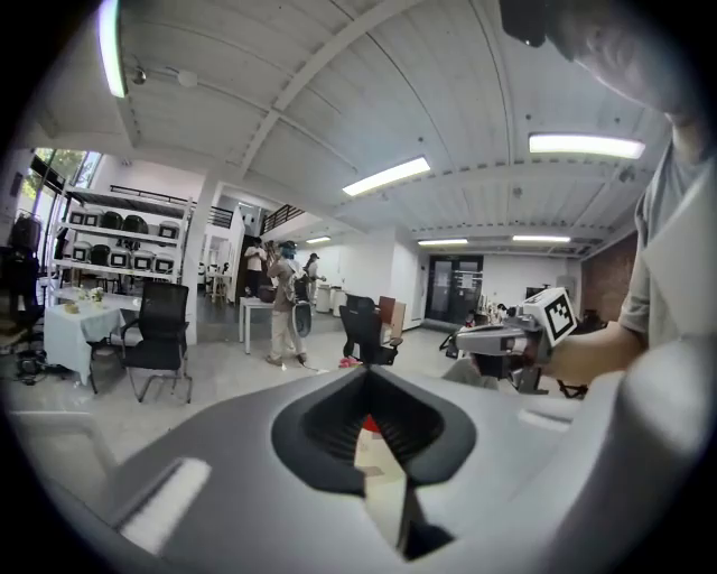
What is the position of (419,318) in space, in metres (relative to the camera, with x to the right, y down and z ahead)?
(1.971, 1.212, 5.550)

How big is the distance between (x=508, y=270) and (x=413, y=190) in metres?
4.065

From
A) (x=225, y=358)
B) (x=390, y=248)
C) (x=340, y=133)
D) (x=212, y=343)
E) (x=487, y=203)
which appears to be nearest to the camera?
(x=340, y=133)

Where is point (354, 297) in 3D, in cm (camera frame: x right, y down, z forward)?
(-7.3, 13.1, 157.9)

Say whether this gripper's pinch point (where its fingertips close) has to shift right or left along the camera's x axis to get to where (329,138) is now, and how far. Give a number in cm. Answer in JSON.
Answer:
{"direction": "left", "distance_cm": 40.0}

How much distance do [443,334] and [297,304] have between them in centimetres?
438.7

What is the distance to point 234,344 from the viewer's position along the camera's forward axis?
226.6 centimetres

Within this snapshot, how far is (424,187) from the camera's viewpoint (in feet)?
7.245

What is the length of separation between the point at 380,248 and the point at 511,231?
308.5 centimetres

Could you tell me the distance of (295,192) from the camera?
2.928 meters

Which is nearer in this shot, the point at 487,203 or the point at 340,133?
the point at 340,133

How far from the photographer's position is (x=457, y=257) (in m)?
5.177

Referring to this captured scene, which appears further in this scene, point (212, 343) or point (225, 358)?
point (212, 343)

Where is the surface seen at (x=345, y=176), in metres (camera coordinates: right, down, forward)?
(-0.269, -1.732, 2.434)

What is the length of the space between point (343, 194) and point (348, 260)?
2090 mm

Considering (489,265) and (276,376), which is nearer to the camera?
(276,376)

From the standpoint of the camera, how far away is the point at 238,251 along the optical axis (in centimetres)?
375.3

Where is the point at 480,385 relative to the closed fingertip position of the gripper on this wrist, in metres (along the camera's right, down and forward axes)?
(0.727, 0.581, 0.717)

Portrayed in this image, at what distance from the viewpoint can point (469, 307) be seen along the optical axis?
4.782 meters

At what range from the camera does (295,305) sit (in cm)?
218.6

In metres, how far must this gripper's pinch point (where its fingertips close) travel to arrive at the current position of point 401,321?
4.371

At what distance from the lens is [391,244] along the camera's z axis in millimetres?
4005

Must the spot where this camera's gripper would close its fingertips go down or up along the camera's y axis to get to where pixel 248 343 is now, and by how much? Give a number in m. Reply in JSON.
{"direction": "down", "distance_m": 0.806}

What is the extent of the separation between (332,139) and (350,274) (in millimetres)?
3438

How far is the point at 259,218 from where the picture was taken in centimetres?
649.9

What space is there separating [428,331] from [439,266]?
89.72 inches

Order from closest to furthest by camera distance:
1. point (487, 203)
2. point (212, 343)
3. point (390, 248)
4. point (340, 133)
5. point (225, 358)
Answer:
point (340, 133), point (225, 358), point (212, 343), point (487, 203), point (390, 248)
